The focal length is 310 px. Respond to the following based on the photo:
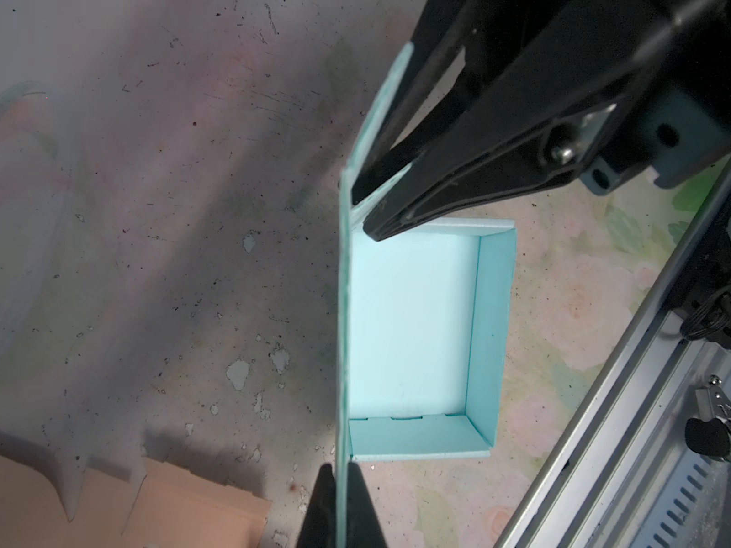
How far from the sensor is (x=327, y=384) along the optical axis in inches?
9.68

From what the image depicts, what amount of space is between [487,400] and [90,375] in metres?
0.303

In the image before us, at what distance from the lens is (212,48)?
271mm

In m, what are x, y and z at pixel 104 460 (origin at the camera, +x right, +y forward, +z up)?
(-0.204, 0.211, -0.135)

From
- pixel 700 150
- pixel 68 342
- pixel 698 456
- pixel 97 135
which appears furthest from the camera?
pixel 698 456

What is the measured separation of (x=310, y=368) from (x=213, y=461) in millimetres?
101

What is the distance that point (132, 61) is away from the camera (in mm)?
259

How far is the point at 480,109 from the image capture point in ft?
0.291

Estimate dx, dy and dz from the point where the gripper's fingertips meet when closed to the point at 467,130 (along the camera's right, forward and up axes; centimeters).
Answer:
(3.7, 0.2, 9.5)

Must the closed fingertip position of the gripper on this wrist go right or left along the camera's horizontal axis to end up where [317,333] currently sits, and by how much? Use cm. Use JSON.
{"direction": "left", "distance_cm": 3.2}

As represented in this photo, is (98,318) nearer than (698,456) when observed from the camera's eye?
Yes

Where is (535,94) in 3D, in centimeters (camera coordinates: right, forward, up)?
(4.0, 8.2, 4.0)

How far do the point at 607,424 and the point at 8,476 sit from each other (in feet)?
1.593

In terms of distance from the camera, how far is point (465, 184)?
4.75 inches

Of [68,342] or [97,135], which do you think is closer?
[68,342]

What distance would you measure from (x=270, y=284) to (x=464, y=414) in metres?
0.180

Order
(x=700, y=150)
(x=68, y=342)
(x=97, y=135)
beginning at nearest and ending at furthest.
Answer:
1. (x=700, y=150)
2. (x=68, y=342)
3. (x=97, y=135)

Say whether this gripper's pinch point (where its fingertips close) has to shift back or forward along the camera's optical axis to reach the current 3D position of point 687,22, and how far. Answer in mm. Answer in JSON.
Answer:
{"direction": "back", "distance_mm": 18}

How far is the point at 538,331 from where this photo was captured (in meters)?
0.281

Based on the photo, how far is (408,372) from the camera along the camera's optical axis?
233 millimetres

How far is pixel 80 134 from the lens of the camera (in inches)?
9.60

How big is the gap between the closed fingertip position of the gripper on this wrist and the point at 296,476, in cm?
17.8

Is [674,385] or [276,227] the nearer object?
[276,227]

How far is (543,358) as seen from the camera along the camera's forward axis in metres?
0.278

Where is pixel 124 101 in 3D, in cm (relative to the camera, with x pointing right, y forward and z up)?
(-20.5, 25.3, 13.6)

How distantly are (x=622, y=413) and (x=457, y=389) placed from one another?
166 millimetres

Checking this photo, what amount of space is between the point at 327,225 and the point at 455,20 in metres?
0.183
